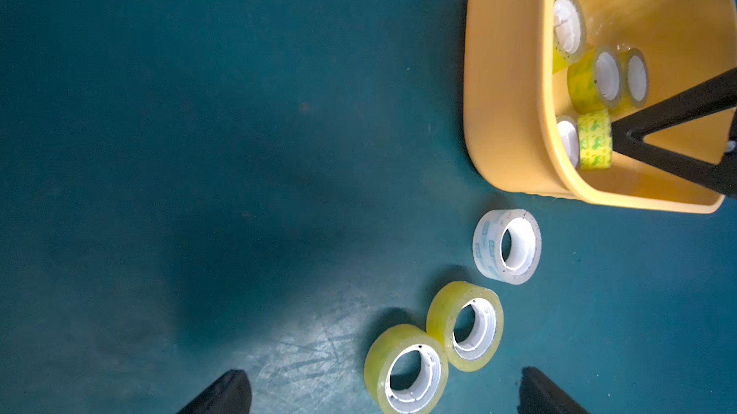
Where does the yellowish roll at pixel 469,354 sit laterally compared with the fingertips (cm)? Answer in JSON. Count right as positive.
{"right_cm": 5.1}
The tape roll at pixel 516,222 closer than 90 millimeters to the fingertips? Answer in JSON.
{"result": false}
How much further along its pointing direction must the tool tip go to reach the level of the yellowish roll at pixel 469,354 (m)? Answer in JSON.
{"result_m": 0.049}
